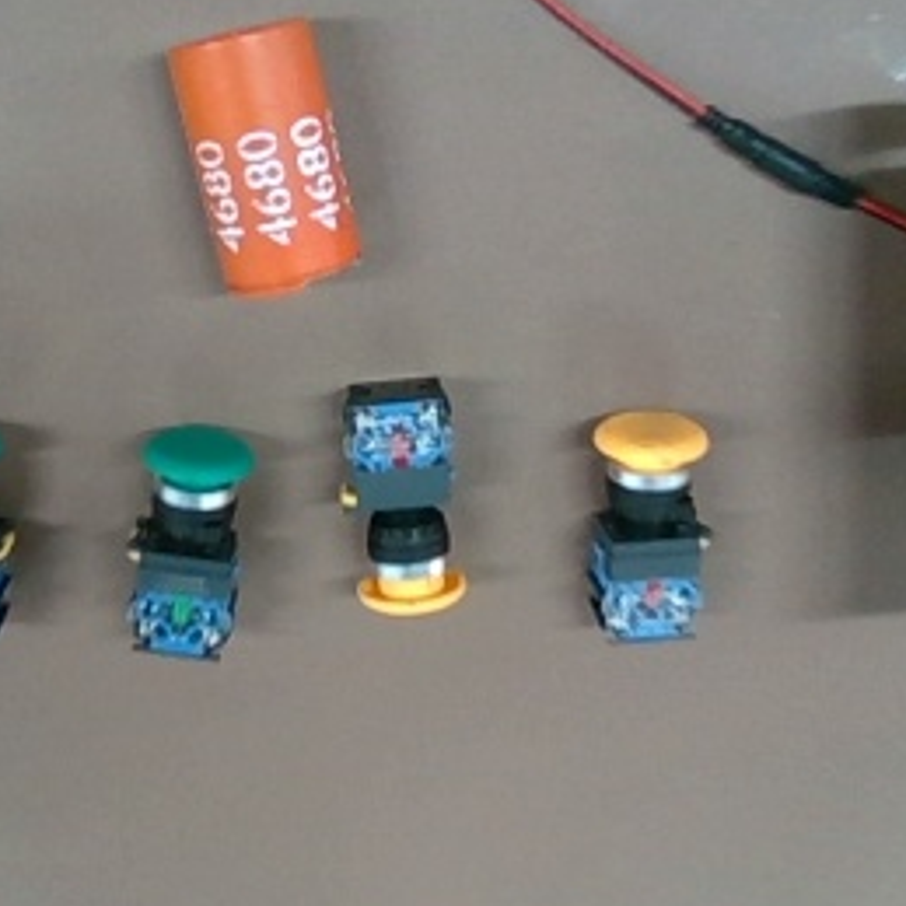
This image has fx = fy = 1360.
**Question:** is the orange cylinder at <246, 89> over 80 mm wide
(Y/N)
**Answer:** N

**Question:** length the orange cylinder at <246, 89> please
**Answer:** ~77 mm

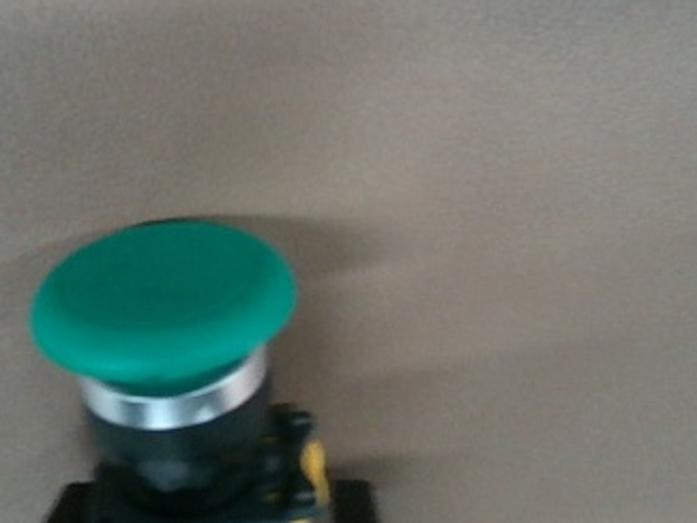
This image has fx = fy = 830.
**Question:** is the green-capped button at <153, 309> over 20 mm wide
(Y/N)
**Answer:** Y

